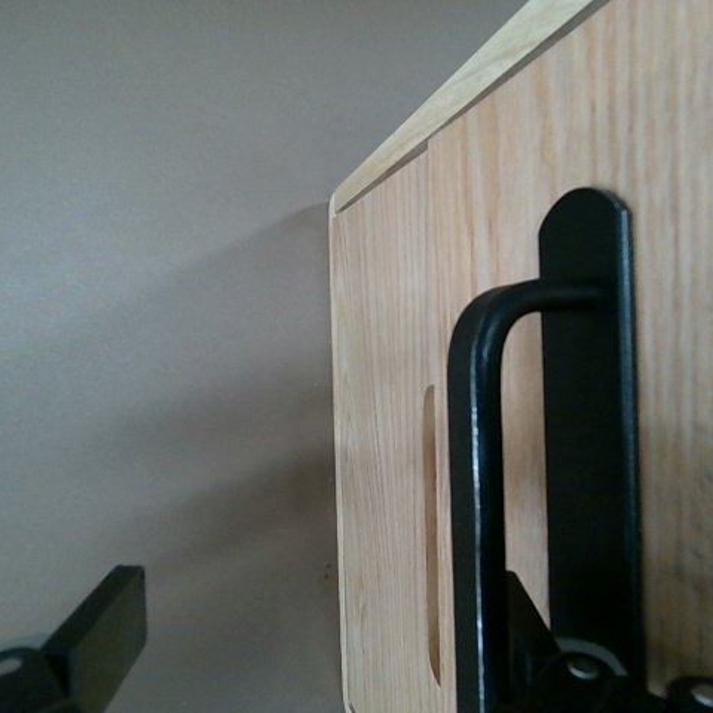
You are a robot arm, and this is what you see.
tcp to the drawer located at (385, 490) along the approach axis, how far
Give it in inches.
4.6 inches
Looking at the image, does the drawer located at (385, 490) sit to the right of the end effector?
Yes
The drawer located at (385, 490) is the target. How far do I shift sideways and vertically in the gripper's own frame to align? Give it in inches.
Right by 1.2 inches; down by 1.2 inches
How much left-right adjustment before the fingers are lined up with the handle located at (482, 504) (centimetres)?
Right by 3.8 centimetres
